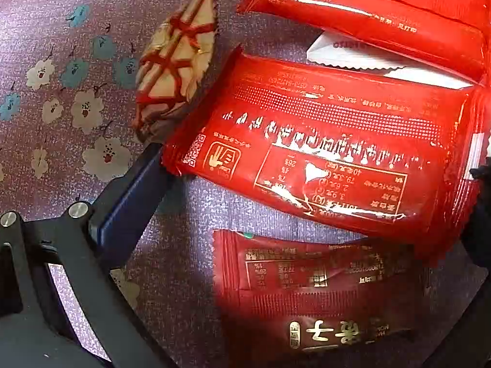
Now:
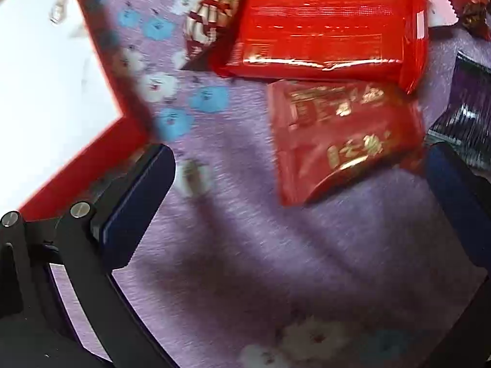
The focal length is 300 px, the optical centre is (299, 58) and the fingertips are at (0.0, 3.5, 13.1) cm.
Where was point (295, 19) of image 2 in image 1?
[287, 115]
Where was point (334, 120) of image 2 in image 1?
[303, 290]
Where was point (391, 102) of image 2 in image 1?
[391, 273]
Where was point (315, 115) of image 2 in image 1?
[277, 281]
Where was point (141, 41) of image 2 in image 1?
[107, 85]
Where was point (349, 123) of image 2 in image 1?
[323, 298]
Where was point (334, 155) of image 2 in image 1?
[297, 333]
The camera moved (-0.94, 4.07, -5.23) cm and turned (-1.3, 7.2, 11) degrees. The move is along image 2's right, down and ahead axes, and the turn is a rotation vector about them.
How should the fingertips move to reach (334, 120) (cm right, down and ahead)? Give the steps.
In image 1: (303, 290)
Lens distortion: too large to triangulate
Estimated depth ≈ 12.0 cm
Right of the camera = (x − centre x) × depth ÷ focal length = (334 − 299) × 12.0 ÷ 300 = 1.4 cm
Down from the camera = (y − centre y) × depth ÷ focal length = (120 − 58) × 12.0 ÷ 300 = 2.5 cm
From the fingertips = (right, down, depth) − fingertips = (1.4, 2.5, 12.0) − (0.0, 3.5, 13.1) = (1.4, -1.0, -1.1) cm
If I closed now, would that point be between the fingertips? maybe
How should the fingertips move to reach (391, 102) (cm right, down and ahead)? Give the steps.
In image 1: (391, 273)
Lens distortion: too large to triangulate
Estimated depth ≈ 12.4 cm
Right of the camera ≈ 4.0 cm
Down from the camera ≈ 1.9 cm
From the fingertips = (right, down, depth) − fingertips = (4.0, 1.9, 12.4) − (0.0, 3.5, 13.1) = (4.0, -1.6, -0.7) cm
If I closed now, would that point be between the fingertips? maybe
